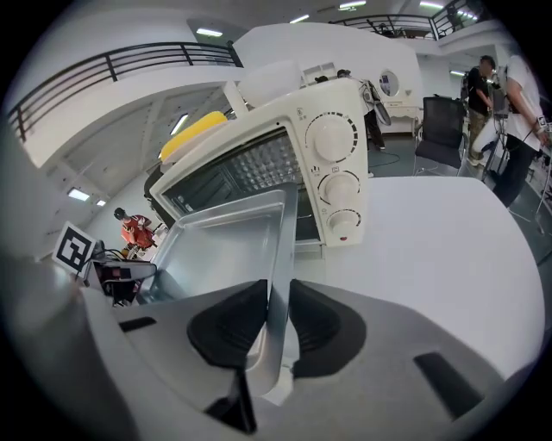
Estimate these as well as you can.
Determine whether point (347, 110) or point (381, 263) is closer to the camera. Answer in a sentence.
Of point (347, 110) and point (381, 263), nearest the camera position is point (347, 110).
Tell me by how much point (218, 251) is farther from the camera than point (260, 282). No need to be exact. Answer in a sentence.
Point (218, 251) is farther from the camera than point (260, 282) by 8 cm.
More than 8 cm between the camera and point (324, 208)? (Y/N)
Y.
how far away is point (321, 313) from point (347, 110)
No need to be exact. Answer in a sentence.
The distance of point (347, 110) from point (321, 313) is about 16 cm.
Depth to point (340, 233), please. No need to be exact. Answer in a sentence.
The estimated depth of point (340, 233) from the camera is 21 cm.
